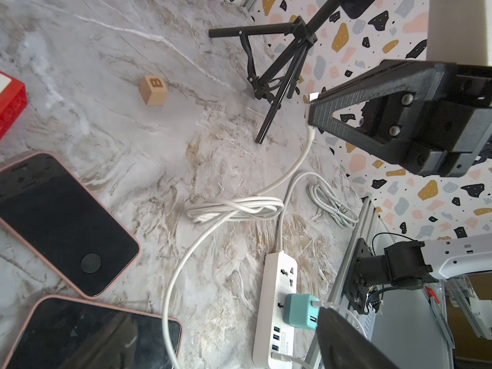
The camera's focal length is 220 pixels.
What's the horizontal offset of the pink-cased phone @ (9, 228) from the tool tip in this view?
[1] 8 inches right
[2] 8 inches left
[2]

What's the approach-axis offset to the pink-cased phone @ (9, 228) from the fingertips?
[1] 8 inches
[2] 14 inches
[3] 4 inches
[3]

How far should the hand move laterally to line up with the wooden cube?
[1] 4 inches right
[2] 4 inches left
[2]

How far should the fingers shift up or down, in the wrist frame, to be in line with the wooden cube?
[1] 3 inches down
[2] 3 inches up
[2]

How far does the hand need to go straight ahead to be even with the wooden cube?
[1] 8 inches
[2] 12 inches
[3] 5 inches
[4] 3 inches
[2]

